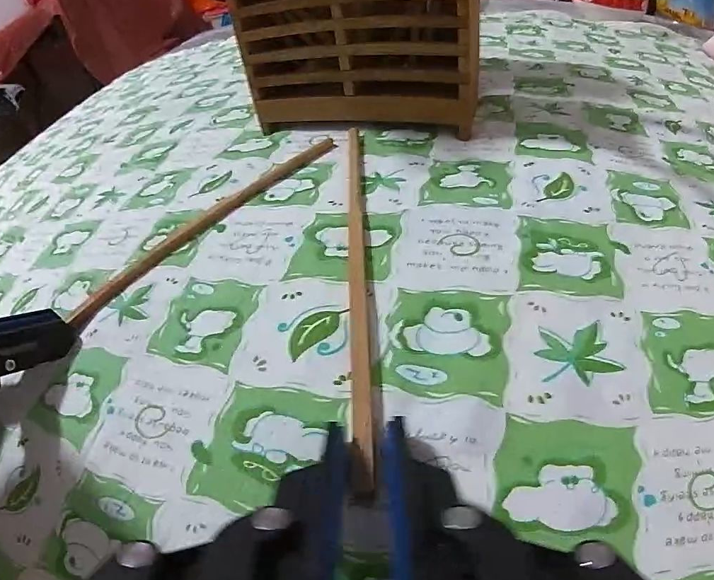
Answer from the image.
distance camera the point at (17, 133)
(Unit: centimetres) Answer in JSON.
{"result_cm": 150.5}

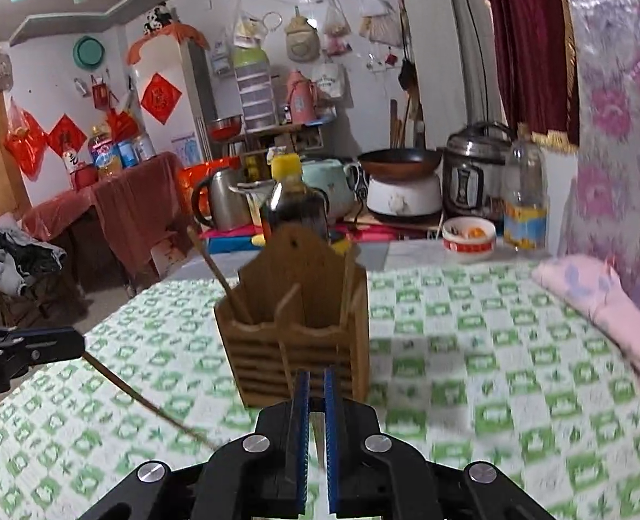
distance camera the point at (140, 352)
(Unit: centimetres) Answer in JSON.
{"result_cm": 49.7}

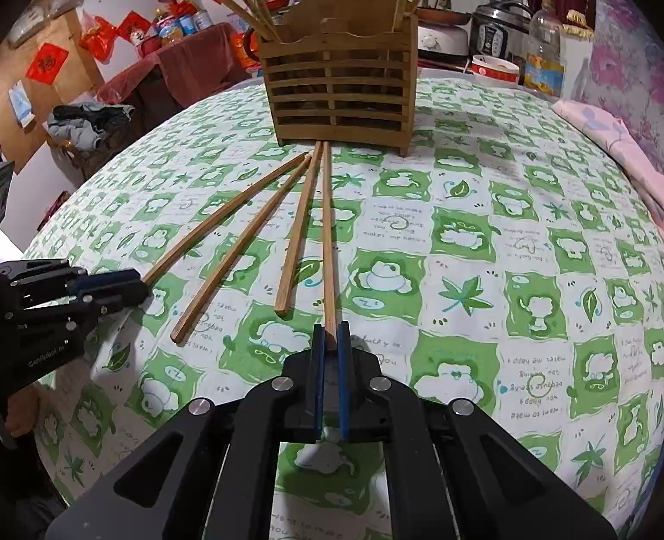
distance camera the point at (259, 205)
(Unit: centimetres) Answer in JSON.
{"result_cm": 19.9}

